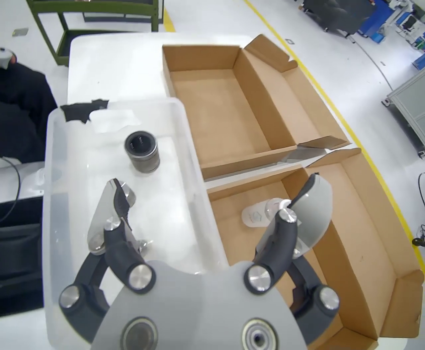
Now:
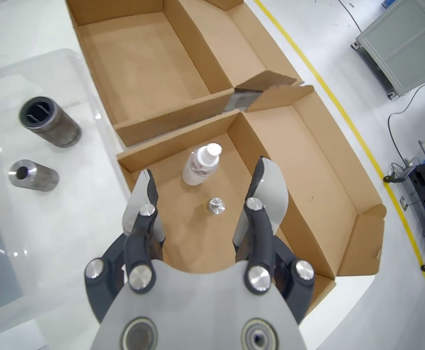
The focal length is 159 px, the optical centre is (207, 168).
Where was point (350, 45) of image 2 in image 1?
[381, 101]
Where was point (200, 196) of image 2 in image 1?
[254, 238]
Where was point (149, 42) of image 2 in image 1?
[220, 94]
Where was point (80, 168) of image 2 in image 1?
[154, 194]
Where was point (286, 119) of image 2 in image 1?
[336, 176]
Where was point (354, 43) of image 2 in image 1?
[385, 100]
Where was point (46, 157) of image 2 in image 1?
[127, 179]
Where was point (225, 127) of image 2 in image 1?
[282, 177]
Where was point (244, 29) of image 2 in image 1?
[296, 90]
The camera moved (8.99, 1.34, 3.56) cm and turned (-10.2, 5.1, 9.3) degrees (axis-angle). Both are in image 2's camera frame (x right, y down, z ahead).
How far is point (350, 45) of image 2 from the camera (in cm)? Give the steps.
Match in image 1: (381, 101)
Lens distortion: too large to triangulate
Estimated depth ≈ 166.6 cm
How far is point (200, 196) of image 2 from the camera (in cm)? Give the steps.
Match in image 1: (254, 238)
Lens distortion: small
Corrected for the turn = (254, 238) rotated by (10.2, -5.1, -9.3) degrees = (244, 199)
Parallax in x = 244 − 200 = 44 px
Pixels from centre = 244 − 207 = 37 px
Depth = (focal length × move right − pixels from centre × move ahead) / parallax = (159 × 8.99 − 37 × 3.56) / 44 = (1429.41 − 131.72) / 44 = 1297.69 / 44 = 29.5 cm
